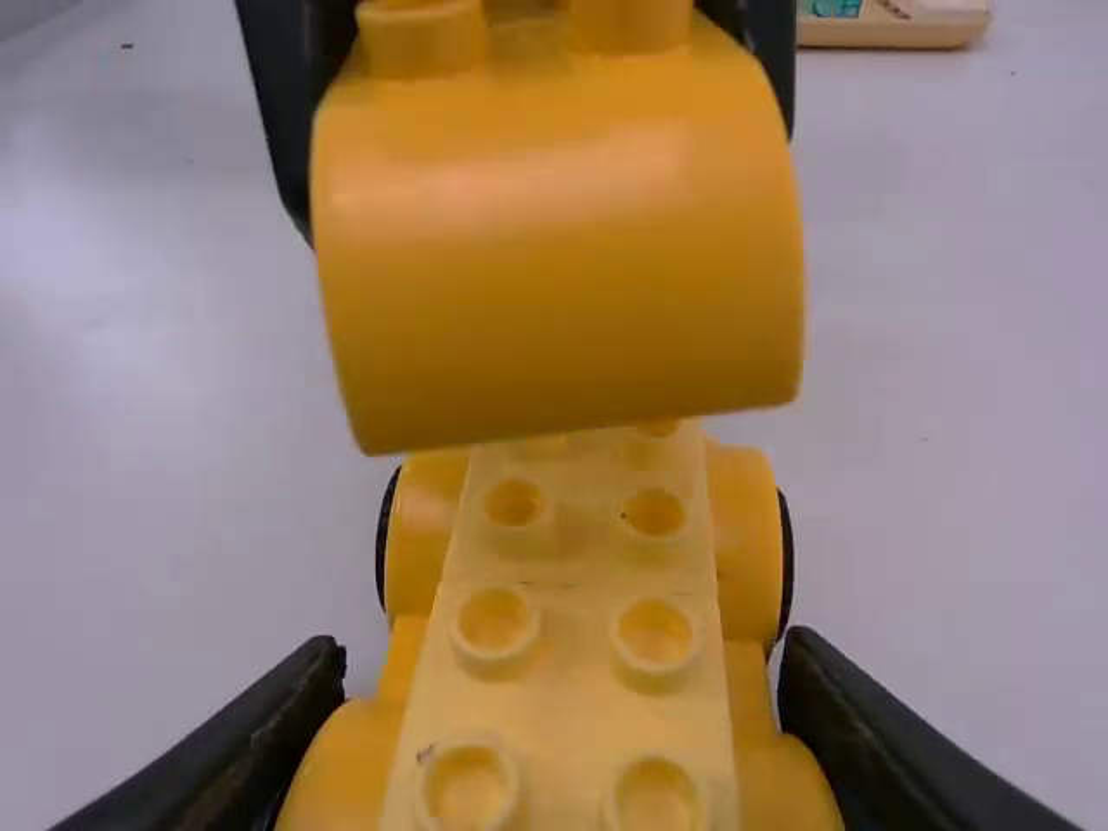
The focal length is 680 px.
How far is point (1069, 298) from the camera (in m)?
0.192
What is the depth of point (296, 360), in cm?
16.9
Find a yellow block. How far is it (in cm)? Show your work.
Pixel: (556, 220)
Opposite edges: (315, 234), (791, 180)
Span in pixels = √((791 − 315)² + (234 − 180)²) = 479 px
Actual span ≈ 3.2 cm
Depth = focal length × actual span / span in pixels = 680 × 3.2 / 479 = 4.5 cm
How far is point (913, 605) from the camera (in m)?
0.121
